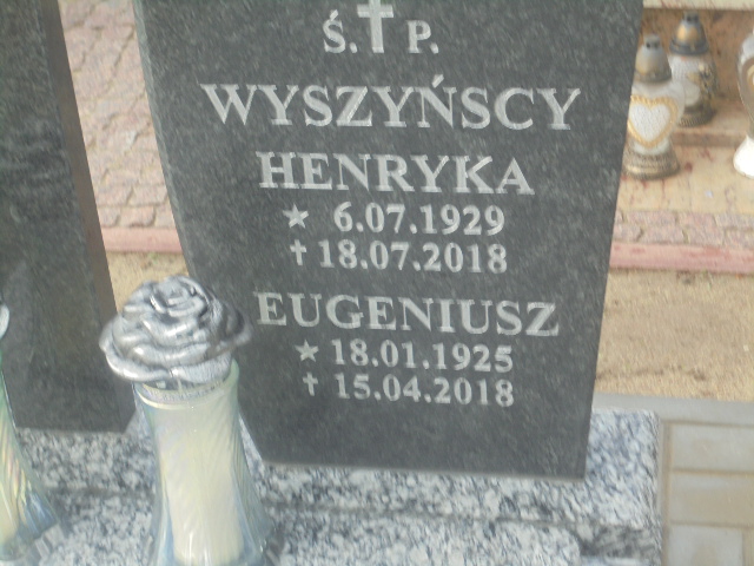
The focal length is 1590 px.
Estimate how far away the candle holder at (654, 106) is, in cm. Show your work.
Opposite edges: (658, 36), (648, 179)
Physical size ~ 24.5 cm
Size in pixels = sqrt((658 - 648)**2 + (179 - 36)**2) = 143 px
Distance from the camera = focal length * physical size / size in pixels = 1590 * 24.5 / 143 = 272.4 cm
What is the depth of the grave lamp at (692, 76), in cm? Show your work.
Opposite edges: (684, 12), (703, 125)
Physical size ~ 20.4 cm
Size in pixels = sqrt((703 - 684)**2 + (125 - 12)**2) = 115 px
Distance from the camera = focal length * physical size / size in pixels = 1590 * 20.4 / 115 = 282.1 cm
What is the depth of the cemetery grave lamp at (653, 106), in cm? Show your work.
Opposite edges: (658, 35), (649, 180)
Physical size ~ 24.7 cm
Size in pixels = sqrt((658 - 649)**2 + (180 - 35)**2) = 145 px
Distance from the camera = focal length * physical size / size in pixels = 1590 * 24.7 / 145 = 270.8 cm
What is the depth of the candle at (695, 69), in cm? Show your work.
Opposite edges: (685, 12), (704, 124)
Physical size ~ 20.4 cm
Size in pixels = sqrt((704 - 685)**2 + (124 - 12)**2) = 114 px
Distance from the camera = focal length * physical size / size in pixels = 1590 * 20.4 / 114 = 284.5 cm
